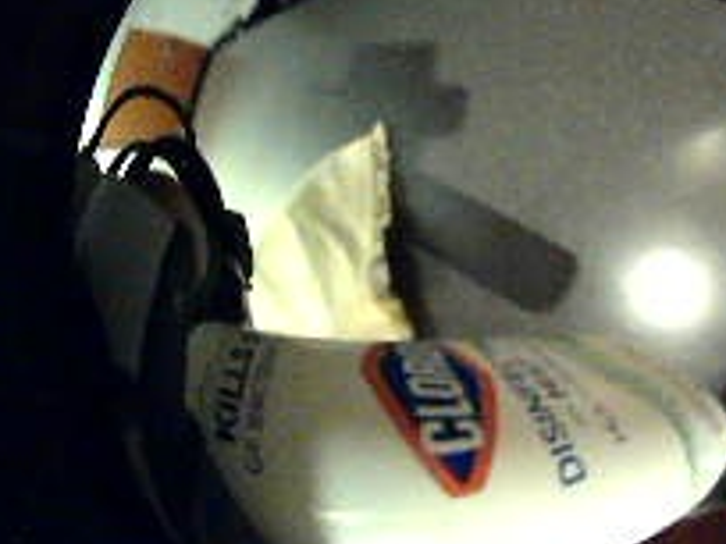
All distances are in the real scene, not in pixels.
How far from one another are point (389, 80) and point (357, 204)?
12.6 cm

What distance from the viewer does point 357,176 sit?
0.917ft

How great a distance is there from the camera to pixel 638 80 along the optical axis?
0.369 feet

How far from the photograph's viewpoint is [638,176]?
130 millimetres

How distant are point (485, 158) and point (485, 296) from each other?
114 millimetres

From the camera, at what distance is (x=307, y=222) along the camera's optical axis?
32.1 cm

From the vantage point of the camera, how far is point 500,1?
0.17 m

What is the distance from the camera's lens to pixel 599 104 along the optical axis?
139 millimetres

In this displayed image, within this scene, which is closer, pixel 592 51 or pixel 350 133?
pixel 592 51

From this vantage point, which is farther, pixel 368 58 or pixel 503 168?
pixel 368 58

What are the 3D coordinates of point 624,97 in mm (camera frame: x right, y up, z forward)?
(180, 133, 124)

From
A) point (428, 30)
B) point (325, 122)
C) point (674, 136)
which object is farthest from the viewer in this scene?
point (325, 122)

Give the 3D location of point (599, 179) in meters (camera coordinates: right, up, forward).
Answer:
(0.164, 0.065, 0.150)

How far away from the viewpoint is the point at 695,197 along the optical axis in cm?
10.2

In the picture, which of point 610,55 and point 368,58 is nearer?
point 610,55

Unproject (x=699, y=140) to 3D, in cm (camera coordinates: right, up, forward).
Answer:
(23.1, 9.4, 8.9)

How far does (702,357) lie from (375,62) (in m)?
0.43

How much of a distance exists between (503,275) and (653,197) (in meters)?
0.14

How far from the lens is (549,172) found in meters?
0.17

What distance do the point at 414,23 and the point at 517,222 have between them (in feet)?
0.77

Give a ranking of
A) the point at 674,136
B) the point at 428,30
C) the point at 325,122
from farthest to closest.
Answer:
the point at 325,122 → the point at 428,30 → the point at 674,136

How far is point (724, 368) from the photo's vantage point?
10.0 cm

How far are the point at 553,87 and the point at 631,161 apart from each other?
0.09 meters
